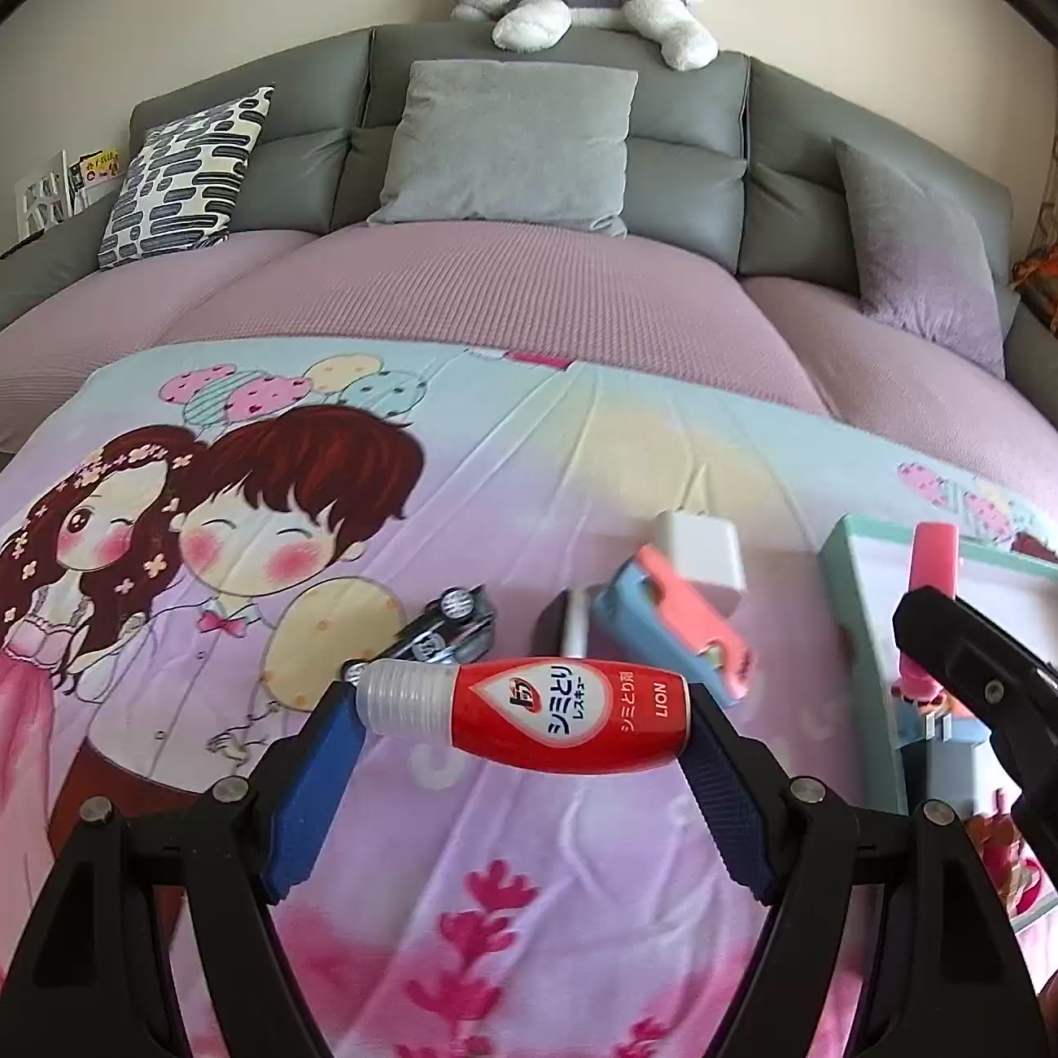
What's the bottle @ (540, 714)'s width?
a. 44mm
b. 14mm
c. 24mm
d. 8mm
c. 24mm
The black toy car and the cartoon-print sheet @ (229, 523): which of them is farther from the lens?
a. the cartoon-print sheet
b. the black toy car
a. the cartoon-print sheet
